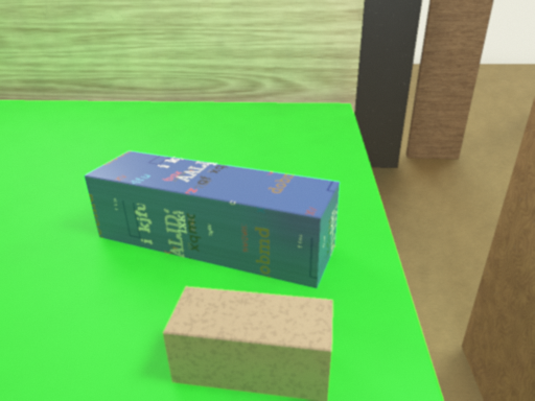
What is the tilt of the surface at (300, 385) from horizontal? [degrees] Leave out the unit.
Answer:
90
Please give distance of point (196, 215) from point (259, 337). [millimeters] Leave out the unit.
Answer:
138
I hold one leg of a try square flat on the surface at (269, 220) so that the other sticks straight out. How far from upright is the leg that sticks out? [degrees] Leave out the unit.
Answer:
90
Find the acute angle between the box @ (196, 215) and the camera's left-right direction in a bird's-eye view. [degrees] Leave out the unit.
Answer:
21
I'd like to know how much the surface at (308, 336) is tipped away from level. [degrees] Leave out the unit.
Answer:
0
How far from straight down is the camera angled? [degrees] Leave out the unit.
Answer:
61
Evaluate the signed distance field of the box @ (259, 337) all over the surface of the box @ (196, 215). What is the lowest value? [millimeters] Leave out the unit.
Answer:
58
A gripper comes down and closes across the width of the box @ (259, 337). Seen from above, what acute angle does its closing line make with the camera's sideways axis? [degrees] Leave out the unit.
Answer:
81
